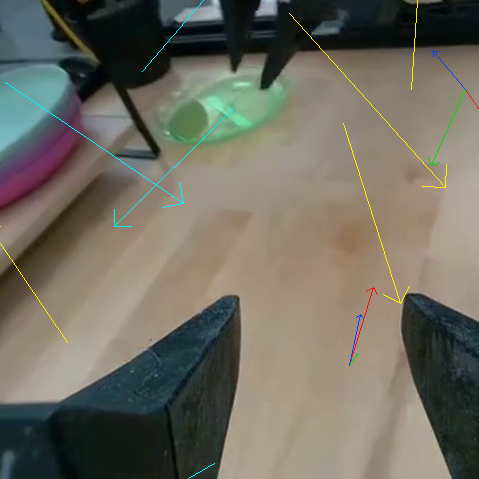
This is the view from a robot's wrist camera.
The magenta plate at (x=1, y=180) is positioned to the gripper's left.
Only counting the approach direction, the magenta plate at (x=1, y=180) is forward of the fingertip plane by 232 mm.
